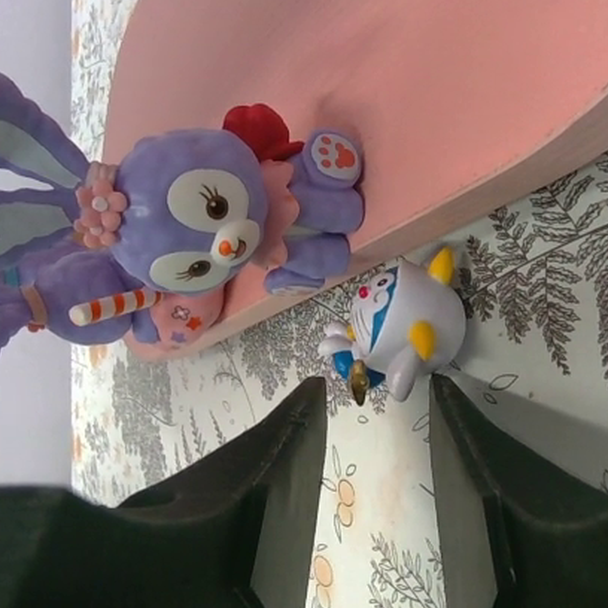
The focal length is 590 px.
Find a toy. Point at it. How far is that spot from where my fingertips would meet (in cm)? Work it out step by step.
Where the fingertips would meet: pixel (378, 387), depth ≈ 14.9 cm
Toy: pixel (404, 334), depth ≈ 13.3 cm
Ahead = object depth − fingertip depth = 13.3 − 14.9 = -1.6 cm
Right of the fingertips ≈ 0.6 cm
Down from the fingertips ≈ -1.4 cm
Distance = √(ahead² + right² + down²) = √((-1.6)² + 0.6² + (-1.4)²) = 2.2 cm
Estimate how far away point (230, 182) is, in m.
0.113
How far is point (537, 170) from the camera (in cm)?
10.7
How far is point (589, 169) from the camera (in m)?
0.123
